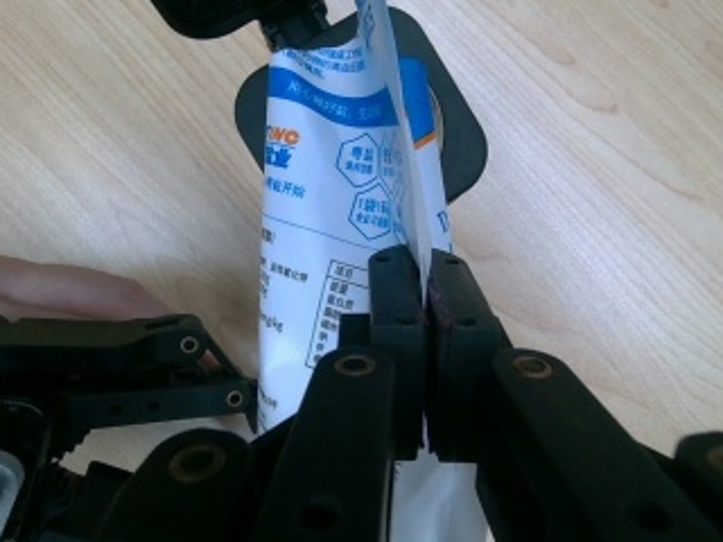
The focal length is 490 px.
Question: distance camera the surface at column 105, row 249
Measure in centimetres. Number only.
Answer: 25.0

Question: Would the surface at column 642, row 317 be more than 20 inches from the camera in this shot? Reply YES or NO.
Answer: NO

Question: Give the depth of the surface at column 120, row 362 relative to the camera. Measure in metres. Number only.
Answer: 0.134

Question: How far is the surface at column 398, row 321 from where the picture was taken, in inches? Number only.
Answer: 3.2

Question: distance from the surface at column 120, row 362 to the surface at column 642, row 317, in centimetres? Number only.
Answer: 24.4

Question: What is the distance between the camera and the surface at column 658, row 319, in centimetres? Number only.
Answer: 25.3

